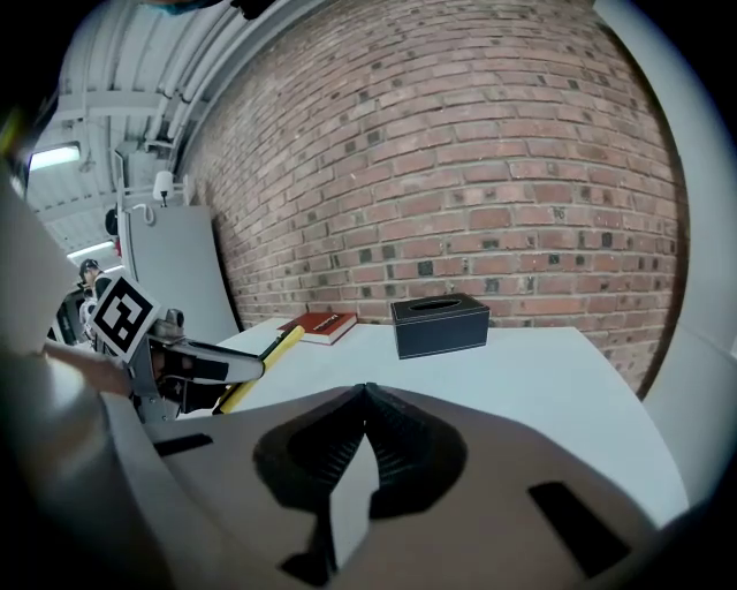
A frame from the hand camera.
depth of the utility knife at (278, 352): 7.7 in
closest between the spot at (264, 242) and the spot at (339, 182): the spot at (339, 182)
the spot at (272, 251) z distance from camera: 27.5 in
